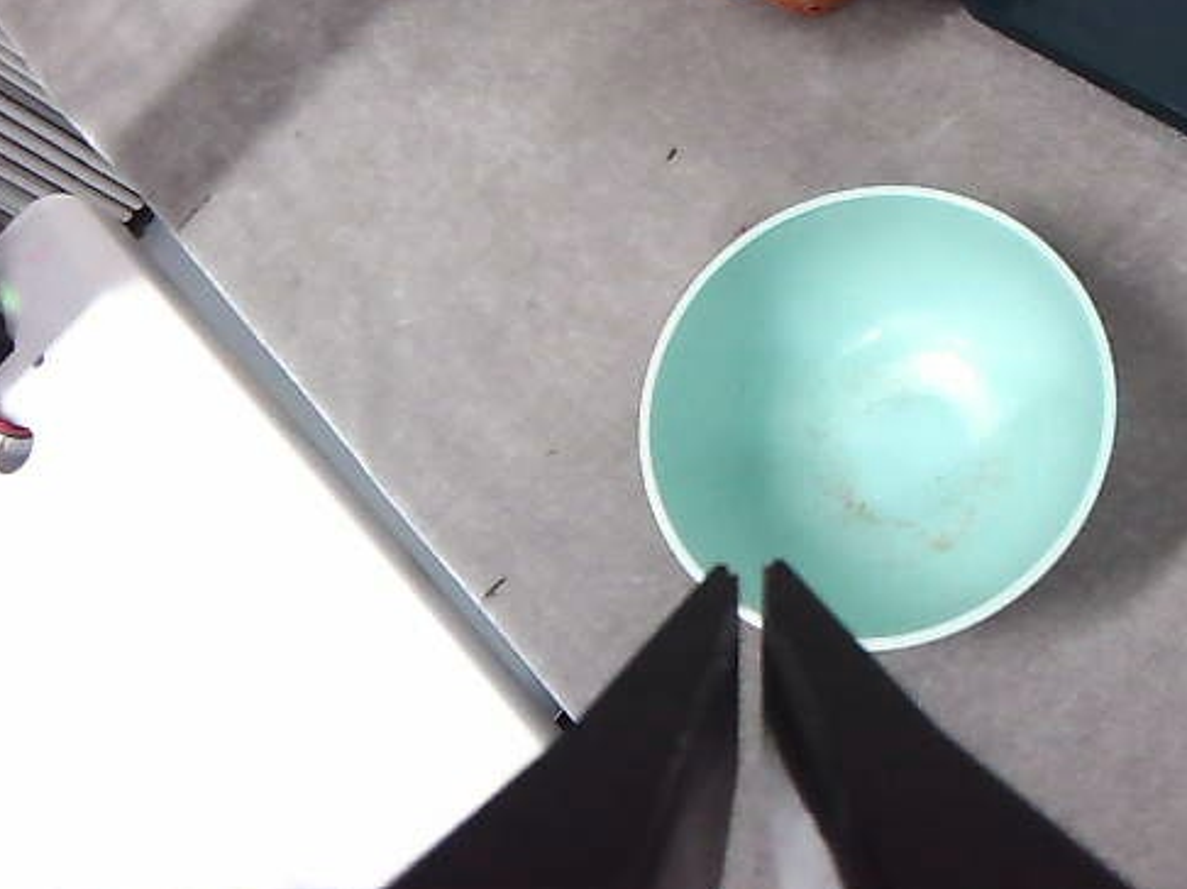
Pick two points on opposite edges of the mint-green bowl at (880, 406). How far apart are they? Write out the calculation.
Real span ≈ 11.9 cm
Opposite edges: (651, 364), (1105, 463)
Span in pixels = √((1105 - 651)² + (463 - 364)²) = 465 px
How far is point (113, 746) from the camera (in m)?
0.373
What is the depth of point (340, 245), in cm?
42.2
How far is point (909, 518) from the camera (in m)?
0.313
